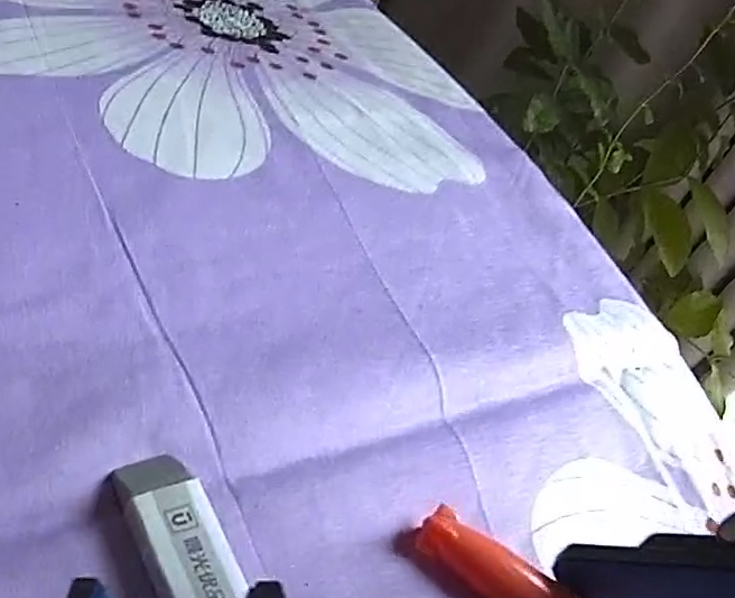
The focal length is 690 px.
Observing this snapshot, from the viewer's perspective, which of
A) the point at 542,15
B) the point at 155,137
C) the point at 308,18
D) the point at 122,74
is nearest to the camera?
the point at 155,137

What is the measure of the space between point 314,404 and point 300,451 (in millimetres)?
15

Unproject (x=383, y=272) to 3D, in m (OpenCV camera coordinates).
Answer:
(0.005, -0.009, 0.221)

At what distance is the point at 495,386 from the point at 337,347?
52 mm

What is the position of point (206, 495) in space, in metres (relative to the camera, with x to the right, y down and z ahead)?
(-0.035, 0.043, 0.145)

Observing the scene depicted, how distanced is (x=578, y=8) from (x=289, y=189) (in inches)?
25.12

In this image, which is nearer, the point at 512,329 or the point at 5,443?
the point at 5,443

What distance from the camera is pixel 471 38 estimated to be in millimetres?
852

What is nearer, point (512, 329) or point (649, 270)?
point (512, 329)

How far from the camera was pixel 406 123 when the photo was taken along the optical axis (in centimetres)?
29.5

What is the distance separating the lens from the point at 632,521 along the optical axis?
0.20 meters

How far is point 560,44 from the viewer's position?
1.689 feet

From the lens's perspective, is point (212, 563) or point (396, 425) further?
point (396, 425)

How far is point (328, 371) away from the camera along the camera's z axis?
183mm

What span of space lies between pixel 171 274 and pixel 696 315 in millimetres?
567

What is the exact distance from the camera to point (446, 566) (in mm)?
158

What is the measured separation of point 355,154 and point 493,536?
15.2cm

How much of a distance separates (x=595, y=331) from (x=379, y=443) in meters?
0.12

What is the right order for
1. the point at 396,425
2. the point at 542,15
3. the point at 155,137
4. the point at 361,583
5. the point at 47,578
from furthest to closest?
the point at 542,15
the point at 155,137
the point at 396,425
the point at 361,583
the point at 47,578

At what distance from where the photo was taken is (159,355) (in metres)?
0.16

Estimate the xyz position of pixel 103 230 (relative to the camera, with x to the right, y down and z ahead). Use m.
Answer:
(-0.073, -0.021, 0.185)

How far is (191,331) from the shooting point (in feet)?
0.57

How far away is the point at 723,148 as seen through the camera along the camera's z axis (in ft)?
2.04
